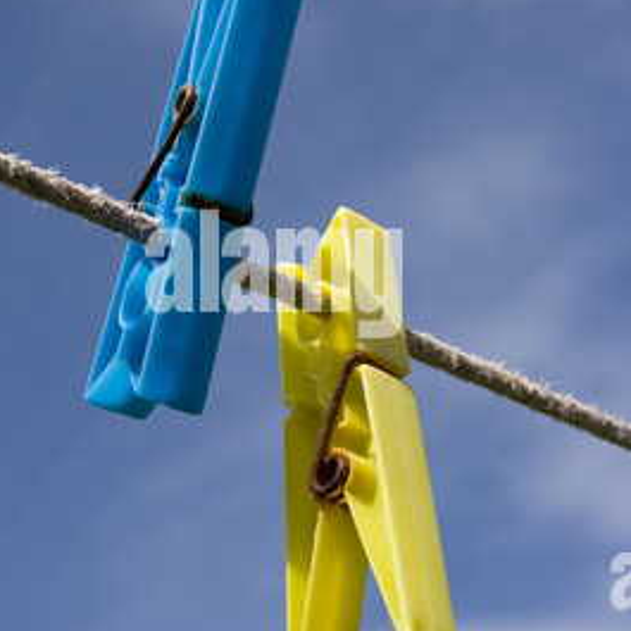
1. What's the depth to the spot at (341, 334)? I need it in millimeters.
Seen from the camera, the spot at (341, 334) lies at a depth of 320 mm.
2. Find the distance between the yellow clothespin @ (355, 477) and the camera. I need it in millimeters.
The z-distance from the camera to the yellow clothespin @ (355, 477) is 306 mm.
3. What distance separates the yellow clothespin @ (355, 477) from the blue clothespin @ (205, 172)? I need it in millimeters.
Measured in 3D, the distance from the yellow clothespin @ (355, 477) to the blue clothespin @ (205, 172) is 47 mm.
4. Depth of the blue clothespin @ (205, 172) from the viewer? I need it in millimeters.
Along the camera's viewing axis, the blue clothespin @ (205, 172) is 298 mm out.
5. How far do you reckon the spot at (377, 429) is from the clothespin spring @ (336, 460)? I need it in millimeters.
A straight line from the spot at (377, 429) to the clothespin spring @ (336, 460) would be 7 mm long.
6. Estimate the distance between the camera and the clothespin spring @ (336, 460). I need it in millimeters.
From where the picture was taken, the clothespin spring @ (336, 460) is about 309 mm away.
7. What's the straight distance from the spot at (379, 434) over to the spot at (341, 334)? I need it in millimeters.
Measured in 3D, the distance from the spot at (379, 434) to the spot at (341, 334) is 20 mm.
